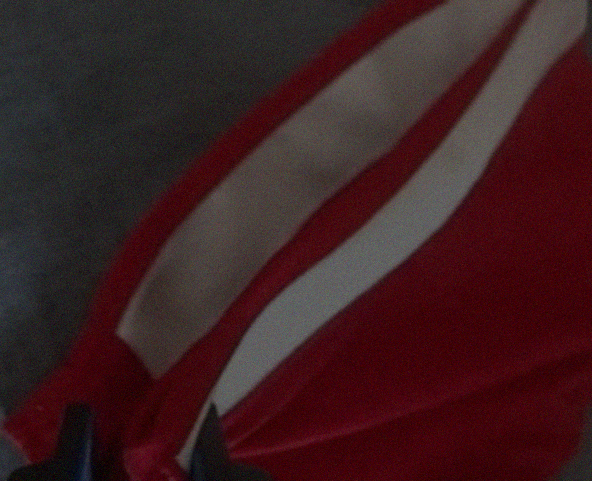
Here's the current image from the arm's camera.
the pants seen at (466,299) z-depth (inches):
6.7
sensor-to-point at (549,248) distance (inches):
7.4
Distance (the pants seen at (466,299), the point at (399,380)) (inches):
1.4
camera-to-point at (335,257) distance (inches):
5.0
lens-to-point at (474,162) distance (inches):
6.2
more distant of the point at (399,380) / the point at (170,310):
point at (399,380)
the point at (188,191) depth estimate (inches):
5.2
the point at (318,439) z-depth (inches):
5.5
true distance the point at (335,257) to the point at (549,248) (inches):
4.1
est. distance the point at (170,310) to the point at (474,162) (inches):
3.8
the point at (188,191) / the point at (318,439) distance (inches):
2.8
